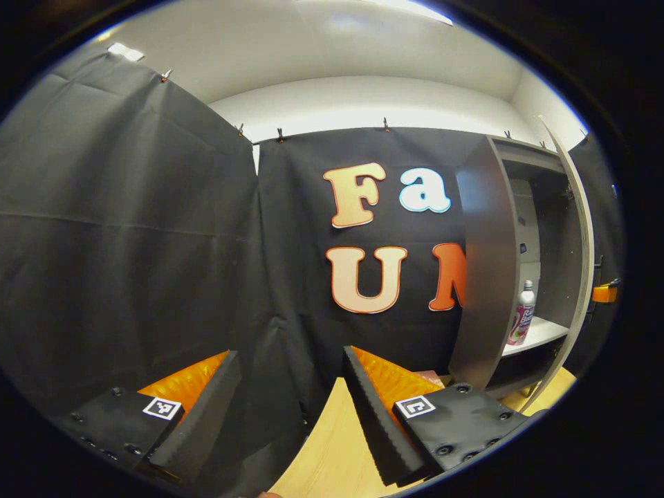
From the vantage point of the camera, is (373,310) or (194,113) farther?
(373,310)

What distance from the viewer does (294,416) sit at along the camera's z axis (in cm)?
93.1

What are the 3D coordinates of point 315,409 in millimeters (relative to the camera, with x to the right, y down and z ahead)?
(-37, 1112, 1017)

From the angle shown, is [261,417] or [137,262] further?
[261,417]

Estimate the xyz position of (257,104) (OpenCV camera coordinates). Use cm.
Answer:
(-49.3, -126.2, 127.2)

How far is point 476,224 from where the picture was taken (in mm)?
595

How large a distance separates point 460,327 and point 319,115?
4.692 ft

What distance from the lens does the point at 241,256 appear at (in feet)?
2.65

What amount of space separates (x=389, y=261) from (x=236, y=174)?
29.75 inches

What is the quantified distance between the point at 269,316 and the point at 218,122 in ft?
3.21

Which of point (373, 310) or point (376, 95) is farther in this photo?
point (376, 95)

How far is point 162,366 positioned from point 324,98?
5.672 feet

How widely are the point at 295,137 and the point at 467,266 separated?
106.0 centimetres

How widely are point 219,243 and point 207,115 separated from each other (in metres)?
0.56

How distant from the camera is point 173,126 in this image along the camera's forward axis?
16.69 inches

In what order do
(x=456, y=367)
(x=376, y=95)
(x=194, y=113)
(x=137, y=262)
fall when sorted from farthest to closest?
(x=376, y=95)
(x=456, y=367)
(x=194, y=113)
(x=137, y=262)

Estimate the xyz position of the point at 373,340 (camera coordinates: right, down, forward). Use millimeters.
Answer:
(199, 456, 900)

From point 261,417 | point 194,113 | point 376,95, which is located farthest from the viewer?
point 376,95

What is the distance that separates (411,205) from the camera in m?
0.90

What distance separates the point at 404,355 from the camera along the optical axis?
85.0 cm

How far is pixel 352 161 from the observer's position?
3.210ft

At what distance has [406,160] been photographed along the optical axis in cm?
92.4

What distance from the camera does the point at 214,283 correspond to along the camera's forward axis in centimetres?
62.8
